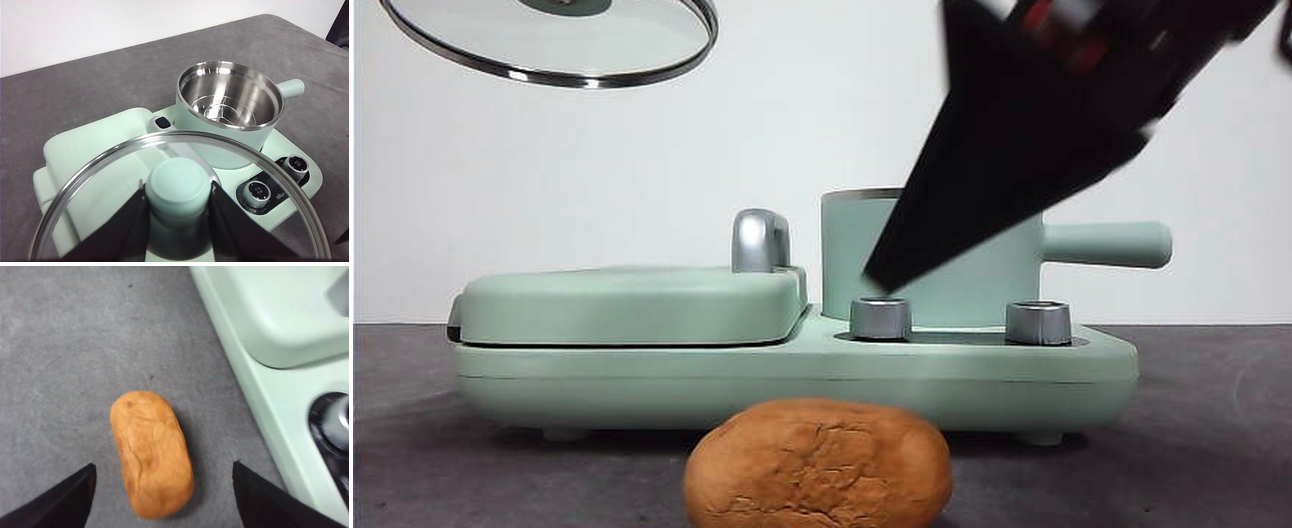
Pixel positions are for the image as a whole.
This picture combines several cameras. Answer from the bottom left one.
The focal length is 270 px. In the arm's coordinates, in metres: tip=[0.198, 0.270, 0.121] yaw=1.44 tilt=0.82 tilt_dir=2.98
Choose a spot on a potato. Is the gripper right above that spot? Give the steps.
Potato: pixel (152, 453)
Going straight down, the gripper lands at: (162, 488)
Error right in the image ~ -0.008 m
Error up in the image ~ 0.022 m
Image right, in the arm's axes = (cos(yaw), sin(yaw)) = (cos(1.44), sin(1.44)) = (0.130, 0.991)
Image up, in the arm's axes = (-sin(yaw), cos(yaw)) = (-0.991, 0.130)
Move = error right * image right + error up * image up = -0.008 * (0.130, 0.991) + 0.022 * (-0.991, 0.130) = (-0.023, -0.005) m
Target = tip + move = (0.198, 0.270) + (-0.023, -0.005) = (0.175, 0.265) m
Length of the move = sqrt((-0.023)**2 + (-0.005)**2) = 0.024 m
Lined up (within 0.02 m)? 0.024 >= 0.02, so no
